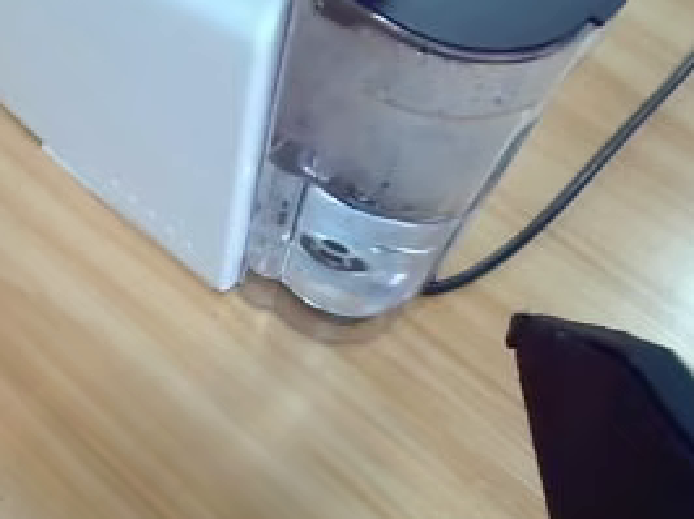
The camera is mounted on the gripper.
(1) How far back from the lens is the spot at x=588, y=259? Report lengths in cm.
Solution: 40.9 cm
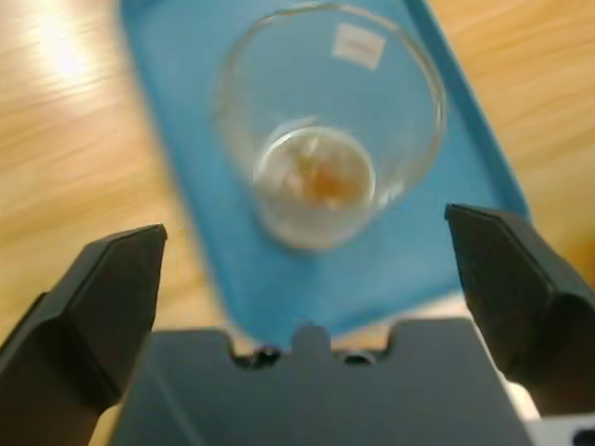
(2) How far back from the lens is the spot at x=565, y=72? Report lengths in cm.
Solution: 22.6 cm
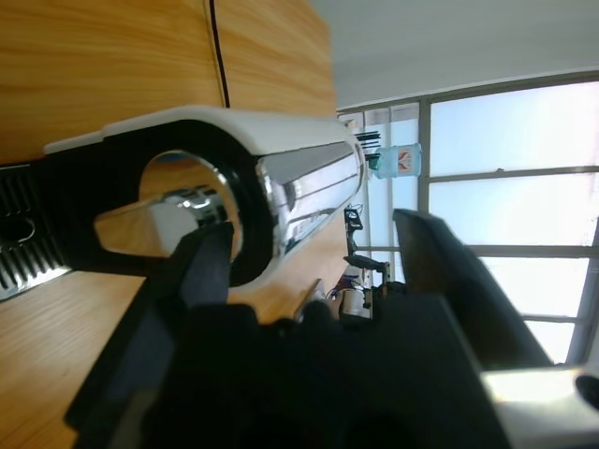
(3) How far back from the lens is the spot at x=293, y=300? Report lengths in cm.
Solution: 66.0 cm
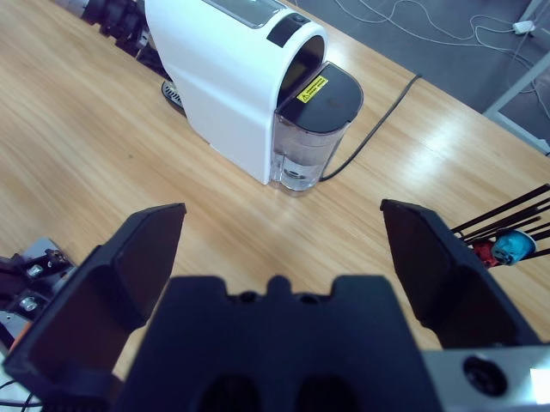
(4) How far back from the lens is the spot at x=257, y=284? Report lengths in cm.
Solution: 36.8 cm
